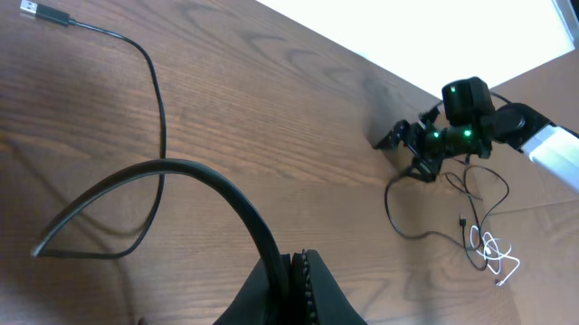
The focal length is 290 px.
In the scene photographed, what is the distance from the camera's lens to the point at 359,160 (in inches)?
24.03

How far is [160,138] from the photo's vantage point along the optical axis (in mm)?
359

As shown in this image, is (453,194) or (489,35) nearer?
(489,35)

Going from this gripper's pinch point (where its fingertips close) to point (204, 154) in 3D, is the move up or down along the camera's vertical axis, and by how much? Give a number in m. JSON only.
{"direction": "up", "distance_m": 0.045}

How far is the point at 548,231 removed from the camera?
2.834 feet

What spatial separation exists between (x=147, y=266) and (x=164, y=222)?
1.92 inches

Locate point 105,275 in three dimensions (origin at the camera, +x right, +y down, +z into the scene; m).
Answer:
(-0.181, 0.110, 0.282)

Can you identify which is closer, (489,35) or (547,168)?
(547,168)

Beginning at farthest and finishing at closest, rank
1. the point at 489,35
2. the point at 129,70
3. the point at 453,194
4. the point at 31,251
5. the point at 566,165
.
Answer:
the point at 453,194 → the point at 489,35 → the point at 566,165 → the point at 129,70 → the point at 31,251

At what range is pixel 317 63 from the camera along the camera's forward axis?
62.6 cm

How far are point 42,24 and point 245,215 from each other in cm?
38.6

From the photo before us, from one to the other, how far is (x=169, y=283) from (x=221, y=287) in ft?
0.201

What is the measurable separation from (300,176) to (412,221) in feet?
1.092

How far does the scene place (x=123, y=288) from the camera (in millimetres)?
287

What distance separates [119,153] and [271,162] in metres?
0.210

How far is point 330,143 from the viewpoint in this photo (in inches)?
22.29

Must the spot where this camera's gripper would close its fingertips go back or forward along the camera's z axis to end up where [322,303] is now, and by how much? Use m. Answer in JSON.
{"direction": "back", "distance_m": 0.033}

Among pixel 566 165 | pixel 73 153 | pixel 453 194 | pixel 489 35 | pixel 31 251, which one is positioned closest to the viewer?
pixel 31 251

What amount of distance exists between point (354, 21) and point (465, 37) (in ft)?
1.084

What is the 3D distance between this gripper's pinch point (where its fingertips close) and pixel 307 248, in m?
0.368

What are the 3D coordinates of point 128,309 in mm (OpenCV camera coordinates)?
(-160, 144, 285)

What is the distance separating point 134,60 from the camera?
1.212ft

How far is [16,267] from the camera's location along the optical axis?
0.807 feet

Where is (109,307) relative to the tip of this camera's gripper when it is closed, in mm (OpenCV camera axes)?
(-172, 104, 181)

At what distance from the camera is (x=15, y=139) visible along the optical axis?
0.891 feet

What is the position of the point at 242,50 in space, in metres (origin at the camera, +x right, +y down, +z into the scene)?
(-0.083, -0.192, 0.498)
